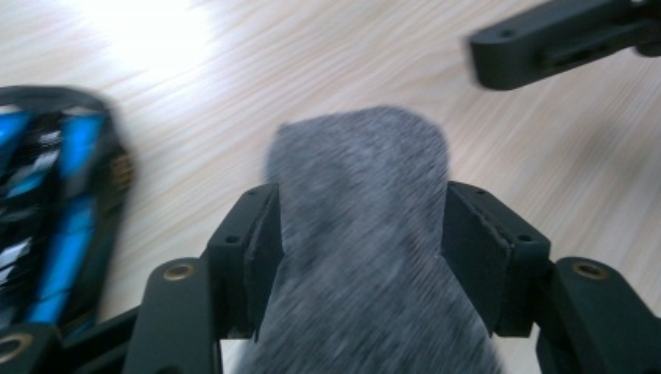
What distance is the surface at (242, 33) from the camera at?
approx. 226 mm
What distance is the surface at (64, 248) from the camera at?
approx. 125 mm
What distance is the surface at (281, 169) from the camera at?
approx. 171 mm
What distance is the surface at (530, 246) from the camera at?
approx. 64 mm
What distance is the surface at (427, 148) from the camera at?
approx. 178 mm
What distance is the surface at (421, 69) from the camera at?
approx. 226 mm
